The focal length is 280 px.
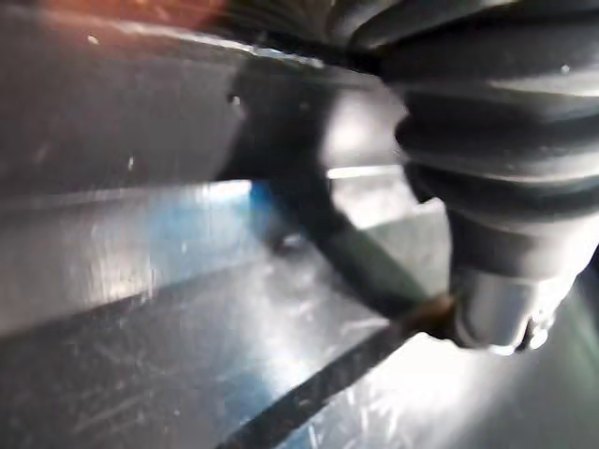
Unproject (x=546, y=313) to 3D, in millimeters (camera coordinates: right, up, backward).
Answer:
(159, -54, -189)

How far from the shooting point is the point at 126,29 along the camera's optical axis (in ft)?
0.21

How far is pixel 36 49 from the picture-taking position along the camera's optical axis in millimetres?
110

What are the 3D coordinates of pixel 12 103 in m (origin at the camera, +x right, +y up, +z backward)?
(-0.079, 0.035, -0.075)

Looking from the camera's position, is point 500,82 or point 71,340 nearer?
point 500,82

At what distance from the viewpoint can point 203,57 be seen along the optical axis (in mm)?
73

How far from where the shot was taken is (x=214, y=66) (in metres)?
0.08

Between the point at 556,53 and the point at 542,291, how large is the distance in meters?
0.14

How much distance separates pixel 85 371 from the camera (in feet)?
0.51

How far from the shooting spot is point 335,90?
10.0 cm

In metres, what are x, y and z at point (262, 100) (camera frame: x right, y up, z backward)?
(-0.016, 0.046, -0.100)

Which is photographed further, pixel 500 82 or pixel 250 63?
pixel 500 82

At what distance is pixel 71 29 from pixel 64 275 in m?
0.14

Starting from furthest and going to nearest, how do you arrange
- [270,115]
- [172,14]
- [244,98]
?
[270,115], [244,98], [172,14]

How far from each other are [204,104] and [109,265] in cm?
10.9

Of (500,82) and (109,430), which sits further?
(109,430)

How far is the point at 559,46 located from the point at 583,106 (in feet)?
0.08

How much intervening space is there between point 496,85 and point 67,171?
0.23m

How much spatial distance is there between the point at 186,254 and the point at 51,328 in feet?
0.25

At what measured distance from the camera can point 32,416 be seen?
14.0 centimetres

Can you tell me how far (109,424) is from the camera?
156 mm

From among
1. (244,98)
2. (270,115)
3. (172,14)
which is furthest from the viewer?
(270,115)

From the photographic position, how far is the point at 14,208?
144 millimetres
